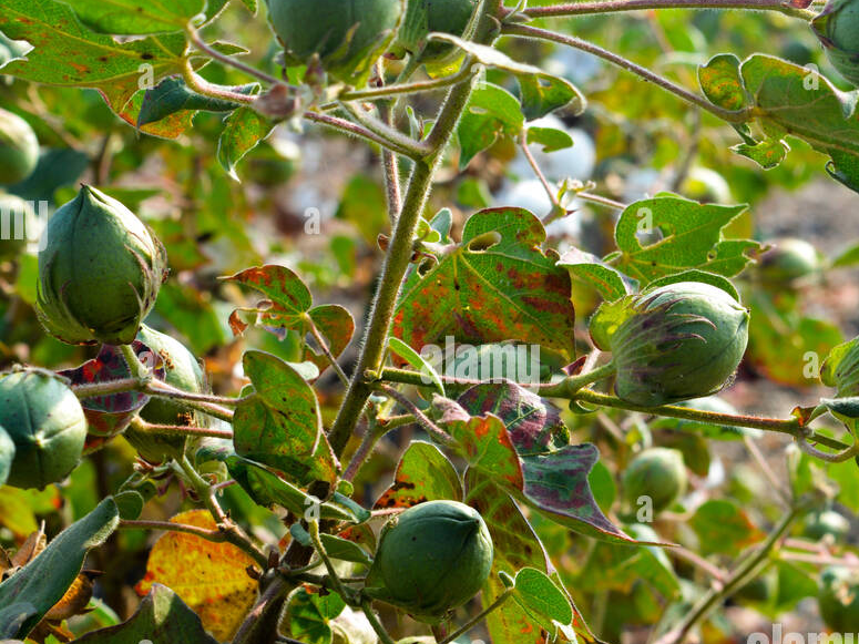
What depth does the camera see the small green fruit at pixel (98, 271) at? Reply in plain English.
Roughly 51.4 centimetres from the viewpoint.
What depth does the camera see the plant stem at pixel (658, 7) at? Reply in plain English.
Around 49.2 centimetres.
is the spot at pixel (40, 419) nearer to camera compared to the yellow leaf at pixel (204, 574)
(yes/no)
yes
How far does the yellow leaf at pixel (204, 574) sit from the small green fruit at pixel (98, 271)? Reply in plain English.
I'd say 10.9 centimetres.
How far is the branch at pixel (631, 69) from me, looking through this camera? Reply in plain English.
The camera is 51.4 centimetres from the branch at pixel (631, 69).
